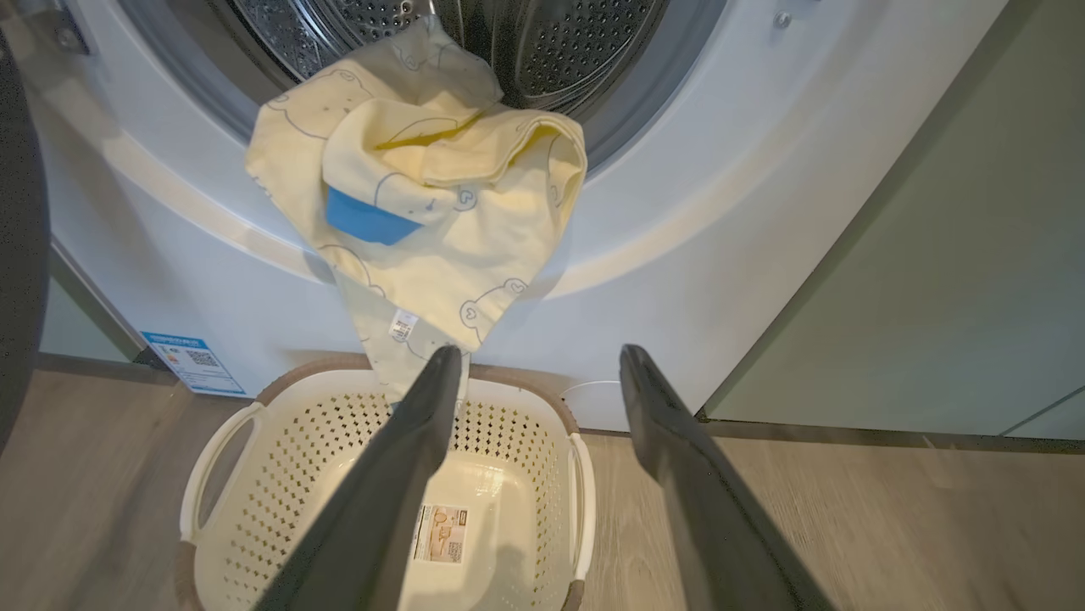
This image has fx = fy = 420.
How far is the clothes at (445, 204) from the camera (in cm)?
30.3
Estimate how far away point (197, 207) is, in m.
0.292
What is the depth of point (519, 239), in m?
0.282
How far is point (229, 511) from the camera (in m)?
0.324
